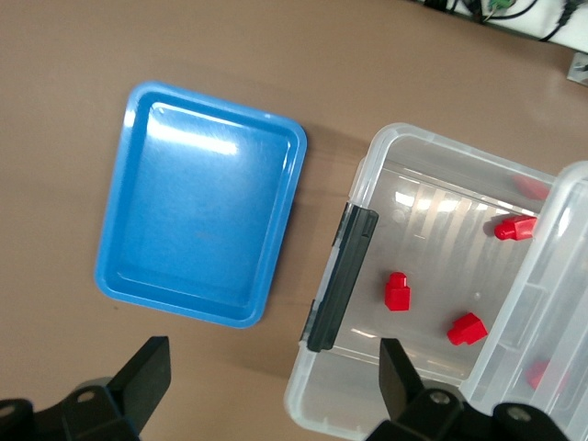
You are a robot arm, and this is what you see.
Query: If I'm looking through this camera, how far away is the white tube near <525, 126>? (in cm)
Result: Not in this picture.
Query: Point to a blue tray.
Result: <197, 202>
